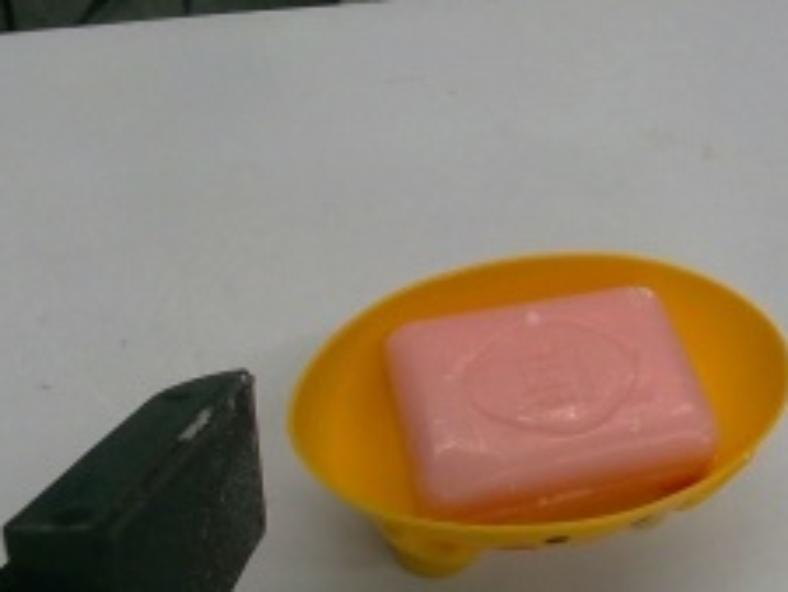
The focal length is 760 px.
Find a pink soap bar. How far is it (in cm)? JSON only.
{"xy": [562, 432], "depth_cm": 18.1}
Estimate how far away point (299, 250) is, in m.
0.272
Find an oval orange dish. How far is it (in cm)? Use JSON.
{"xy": [348, 439], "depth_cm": 18.9}
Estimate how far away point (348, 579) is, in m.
0.212
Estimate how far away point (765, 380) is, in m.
0.197
